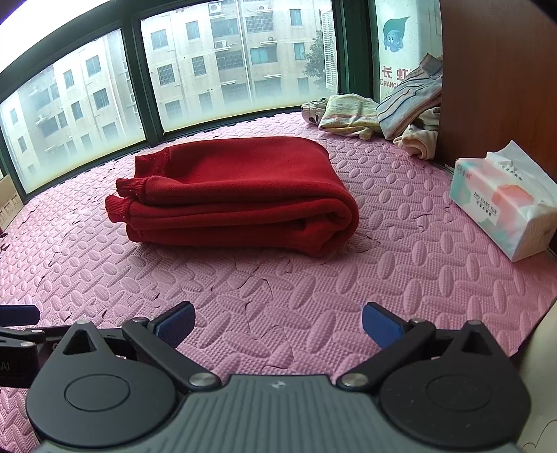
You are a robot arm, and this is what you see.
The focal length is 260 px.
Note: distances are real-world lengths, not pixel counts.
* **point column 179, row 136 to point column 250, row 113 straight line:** 22 cm.
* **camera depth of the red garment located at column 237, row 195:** 22 cm.
